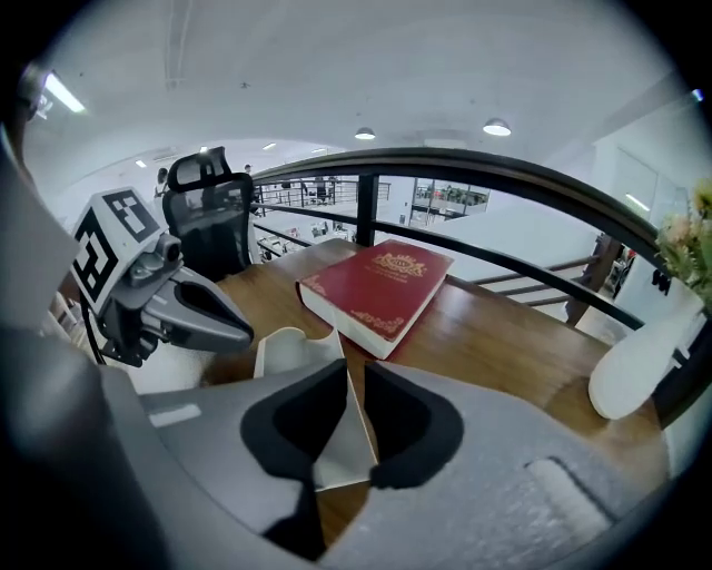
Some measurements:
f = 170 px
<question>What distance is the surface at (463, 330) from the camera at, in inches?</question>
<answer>8.8 inches</answer>
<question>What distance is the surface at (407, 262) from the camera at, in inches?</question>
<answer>12.1 inches</answer>
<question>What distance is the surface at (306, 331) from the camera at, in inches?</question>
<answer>8.8 inches</answer>
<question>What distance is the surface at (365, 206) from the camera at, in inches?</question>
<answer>21.2 inches</answer>
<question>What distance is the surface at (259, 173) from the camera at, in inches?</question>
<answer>35.4 inches</answer>
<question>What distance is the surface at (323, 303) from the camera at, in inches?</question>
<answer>8.5 inches</answer>
